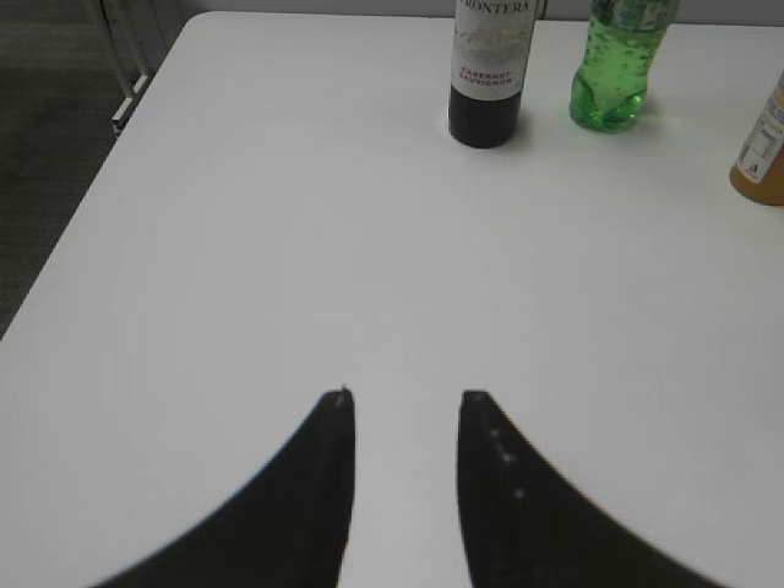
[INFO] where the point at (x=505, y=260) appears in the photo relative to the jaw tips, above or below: above
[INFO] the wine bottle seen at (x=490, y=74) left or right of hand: right
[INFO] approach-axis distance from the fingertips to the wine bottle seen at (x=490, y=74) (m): 0.423
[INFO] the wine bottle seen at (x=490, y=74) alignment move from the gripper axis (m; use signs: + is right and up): (0.074, 0.055)
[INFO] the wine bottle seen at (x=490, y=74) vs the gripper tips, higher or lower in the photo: higher
